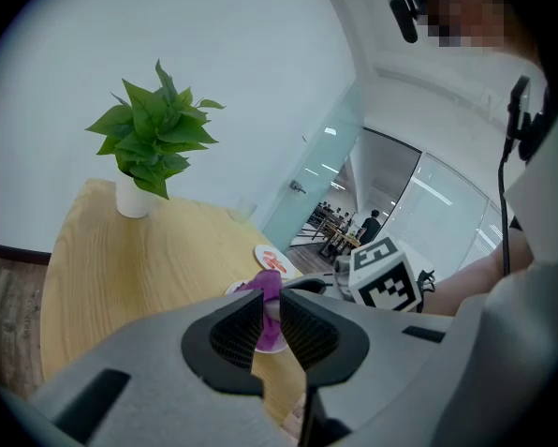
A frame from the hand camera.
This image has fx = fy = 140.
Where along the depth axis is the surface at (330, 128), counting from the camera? approximately 122.7 cm
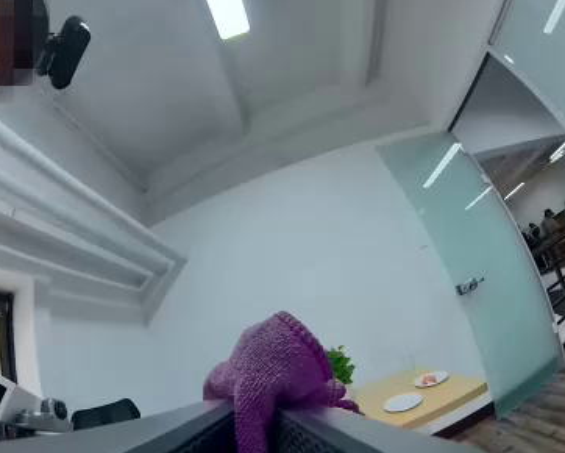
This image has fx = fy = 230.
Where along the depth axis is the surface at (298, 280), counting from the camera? approximately 170.6 cm
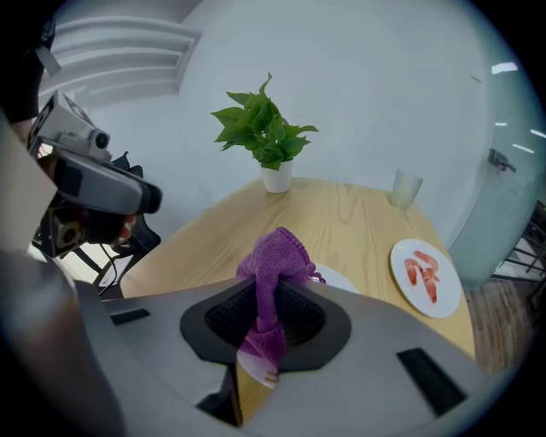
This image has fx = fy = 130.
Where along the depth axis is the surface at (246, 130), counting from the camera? approximately 25.1 cm
